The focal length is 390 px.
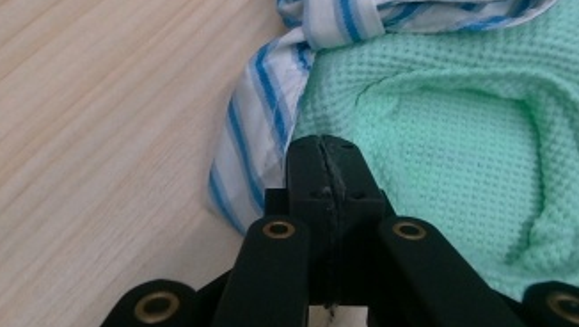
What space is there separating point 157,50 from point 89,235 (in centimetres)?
6.3

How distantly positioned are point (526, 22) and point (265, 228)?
0.345 feet

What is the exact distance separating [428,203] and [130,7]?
4.73 inches

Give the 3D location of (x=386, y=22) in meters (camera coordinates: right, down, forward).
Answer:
(0.031, -0.045, 0.121)

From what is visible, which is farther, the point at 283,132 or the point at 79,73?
the point at 79,73

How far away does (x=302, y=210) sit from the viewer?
0.078 meters

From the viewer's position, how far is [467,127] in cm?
12.4

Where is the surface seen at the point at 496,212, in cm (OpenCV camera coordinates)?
(6.2, 1.5, 11.7)

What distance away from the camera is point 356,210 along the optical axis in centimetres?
7.7

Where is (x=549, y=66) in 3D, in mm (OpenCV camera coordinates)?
(81, -30, 119)

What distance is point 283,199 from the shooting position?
86 millimetres

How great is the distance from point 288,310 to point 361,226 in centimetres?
2.9

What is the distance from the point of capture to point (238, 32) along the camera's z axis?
131 millimetres

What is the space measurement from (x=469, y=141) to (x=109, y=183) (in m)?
0.113

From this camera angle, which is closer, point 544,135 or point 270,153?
point 270,153

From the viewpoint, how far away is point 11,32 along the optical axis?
0.129m

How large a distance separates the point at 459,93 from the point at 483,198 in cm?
3.5

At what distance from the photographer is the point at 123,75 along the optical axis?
4.93 inches

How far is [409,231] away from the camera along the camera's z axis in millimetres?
74

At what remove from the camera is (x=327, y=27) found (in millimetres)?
109

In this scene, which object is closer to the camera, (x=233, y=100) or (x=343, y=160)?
(x=343, y=160)
